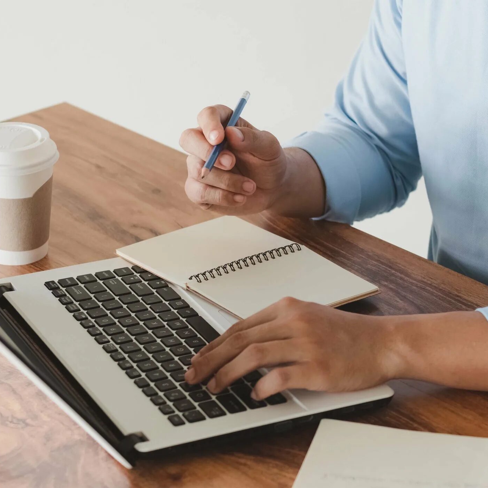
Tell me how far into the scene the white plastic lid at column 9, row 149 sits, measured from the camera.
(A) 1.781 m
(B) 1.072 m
(B)
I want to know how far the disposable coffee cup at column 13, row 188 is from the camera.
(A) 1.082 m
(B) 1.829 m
(A)
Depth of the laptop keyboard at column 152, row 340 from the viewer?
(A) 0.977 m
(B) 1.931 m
(A)
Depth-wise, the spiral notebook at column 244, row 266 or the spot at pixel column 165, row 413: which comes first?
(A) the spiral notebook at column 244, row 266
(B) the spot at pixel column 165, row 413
(B)
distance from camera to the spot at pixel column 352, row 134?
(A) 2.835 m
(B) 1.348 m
(B)
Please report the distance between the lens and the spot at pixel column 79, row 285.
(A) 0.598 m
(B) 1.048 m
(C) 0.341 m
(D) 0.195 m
(B)
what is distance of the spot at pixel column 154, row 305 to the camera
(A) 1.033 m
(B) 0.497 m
(A)
